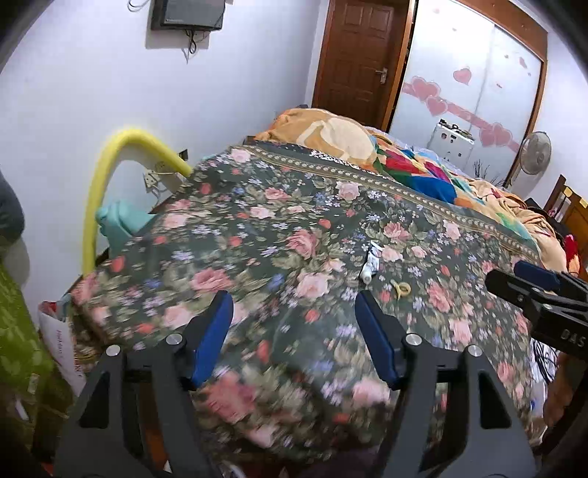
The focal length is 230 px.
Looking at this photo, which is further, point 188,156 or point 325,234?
point 188,156

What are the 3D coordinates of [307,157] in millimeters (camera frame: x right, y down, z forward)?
(35, -205, 558)

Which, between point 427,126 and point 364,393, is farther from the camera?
point 427,126

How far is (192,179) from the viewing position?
0.455 meters

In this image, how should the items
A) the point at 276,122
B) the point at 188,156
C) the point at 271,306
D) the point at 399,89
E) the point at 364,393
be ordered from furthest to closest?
the point at 399,89
the point at 188,156
the point at 276,122
the point at 271,306
the point at 364,393

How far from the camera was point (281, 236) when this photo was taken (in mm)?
386

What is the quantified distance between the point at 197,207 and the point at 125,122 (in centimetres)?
67.9

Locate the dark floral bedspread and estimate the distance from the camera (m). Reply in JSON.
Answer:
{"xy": [257, 235], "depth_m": 0.390}

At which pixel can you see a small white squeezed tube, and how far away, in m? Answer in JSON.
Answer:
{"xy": [370, 261], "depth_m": 0.363}

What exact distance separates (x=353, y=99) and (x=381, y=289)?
266.6cm

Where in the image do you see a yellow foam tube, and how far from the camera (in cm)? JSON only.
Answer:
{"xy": [106, 168], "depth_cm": 60.8}

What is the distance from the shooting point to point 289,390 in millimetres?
217

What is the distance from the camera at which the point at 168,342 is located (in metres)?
0.070

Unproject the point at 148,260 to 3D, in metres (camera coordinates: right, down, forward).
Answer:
(-0.217, 0.036, 0.285)

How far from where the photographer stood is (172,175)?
1032mm

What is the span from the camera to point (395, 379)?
6.1 centimetres

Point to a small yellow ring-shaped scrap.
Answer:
[400, 288]

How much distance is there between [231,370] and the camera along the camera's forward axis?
200mm

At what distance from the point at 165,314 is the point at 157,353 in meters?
0.218

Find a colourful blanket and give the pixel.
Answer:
(412, 166)

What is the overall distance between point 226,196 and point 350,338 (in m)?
0.345

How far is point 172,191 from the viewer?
3.562 ft
